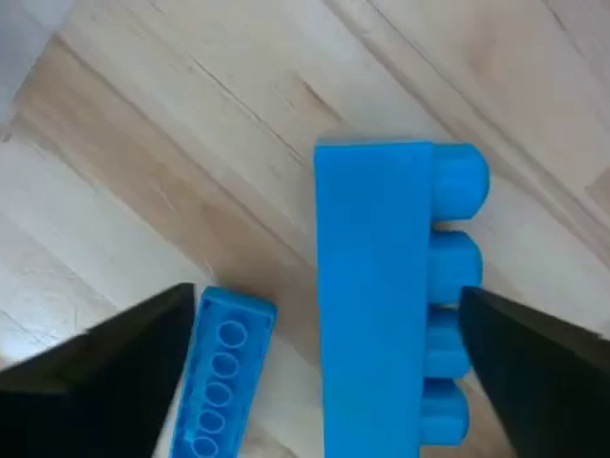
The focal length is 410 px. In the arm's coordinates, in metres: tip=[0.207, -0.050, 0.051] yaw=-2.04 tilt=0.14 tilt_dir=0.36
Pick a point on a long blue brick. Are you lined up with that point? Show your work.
Long blue brick: pixel (378, 305)
Going straight down, the gripper lands at: (332, 259)
Offset right in the picture: about 0.016 m
Offset up in the picture: about -0.016 m
Picture right, in the arm's axes = (cos(yaw), sin(yaw)) = (cos(-2.04), sin(-2.04)) = (-0.452, -0.892)
Picture up, in the arm's axes = (-sin(yaw), cos(yaw)) = (0.892, -0.452)
Move = offset right * picture right + offset up * picture up = 0.016 * (-0.452, -0.892) + (-0.016) * (0.892, -0.452) = (-0.022, -0.007) m
Target = tip + move = (0.207, -0.050) + (-0.022, -0.007) = (0.185, -0.057) m
Length of the move = sqrt((-0.022)^2 + (-0.007)^2) = 0.023 m
Lined up (within 0.02 m)? 0.023 >= 0.02, so no
